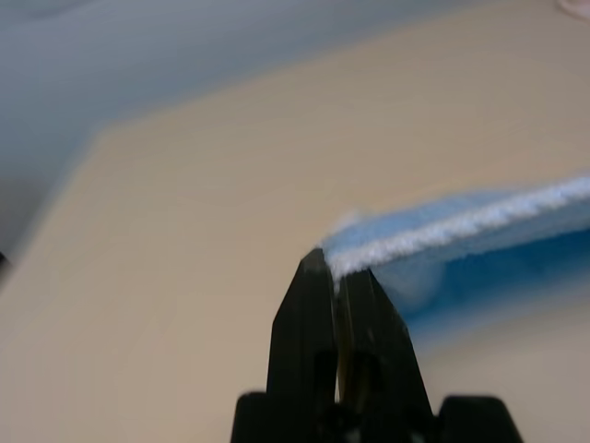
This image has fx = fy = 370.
Between the spot at pixel (234, 236) and the spot at pixel (202, 386), the nearer to the camera turns out to be the spot at pixel (202, 386).
Between the spot at pixel (170, 190) and the spot at pixel (161, 373), the nearer to the camera turns out to be the spot at pixel (161, 373).
Between the spot at pixel (330, 279) and the spot at pixel (177, 428), the nearer to the camera turns out to be the spot at pixel (330, 279).
The Euclidean distance from the spot at pixel (170, 190) to the spot at pixel (177, 428) measures 33 cm.
